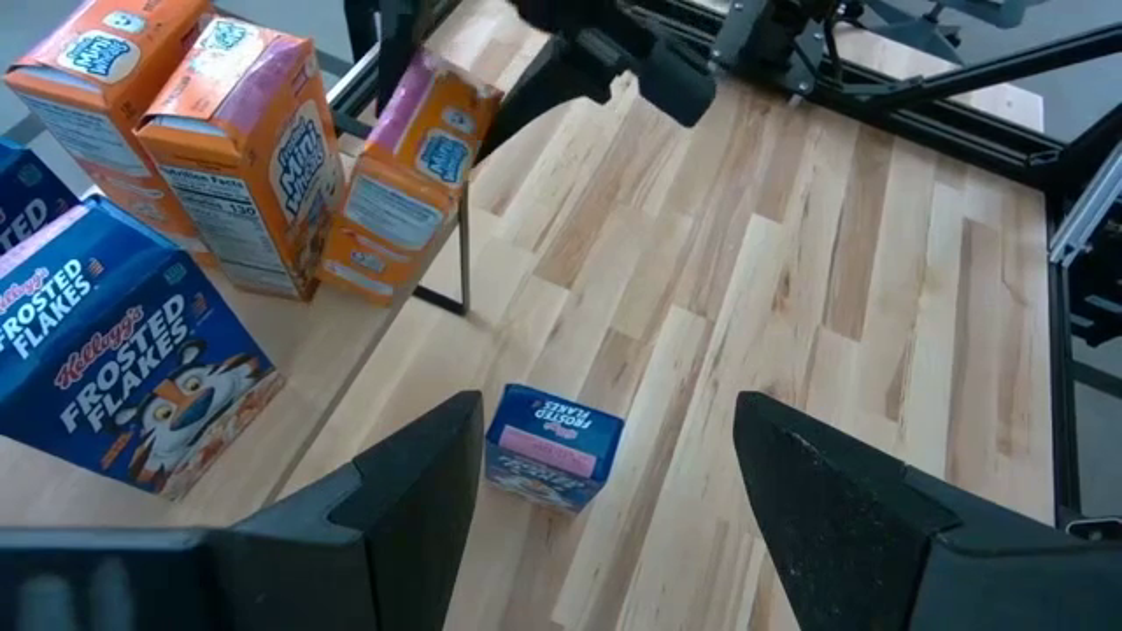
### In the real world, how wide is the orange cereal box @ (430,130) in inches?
1.7 inches.

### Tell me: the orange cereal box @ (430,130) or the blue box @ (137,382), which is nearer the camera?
The blue box.

